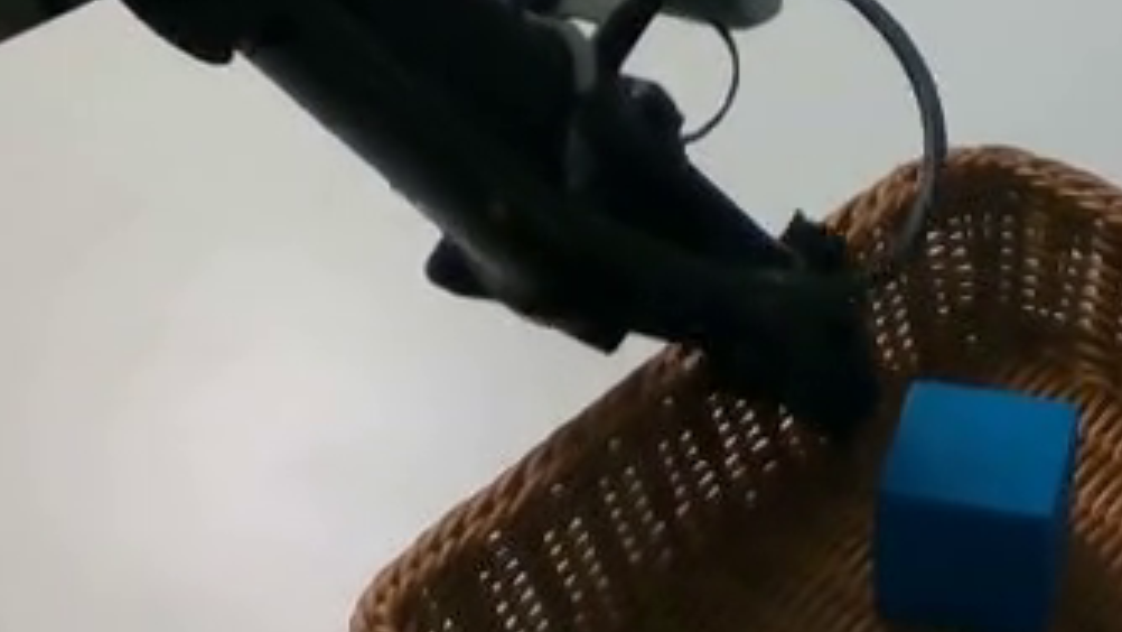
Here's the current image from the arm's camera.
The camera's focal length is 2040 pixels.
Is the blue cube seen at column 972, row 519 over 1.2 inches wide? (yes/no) Yes
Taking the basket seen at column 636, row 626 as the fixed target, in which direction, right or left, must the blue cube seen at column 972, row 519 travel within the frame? Left
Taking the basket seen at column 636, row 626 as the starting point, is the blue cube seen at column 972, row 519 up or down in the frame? Up
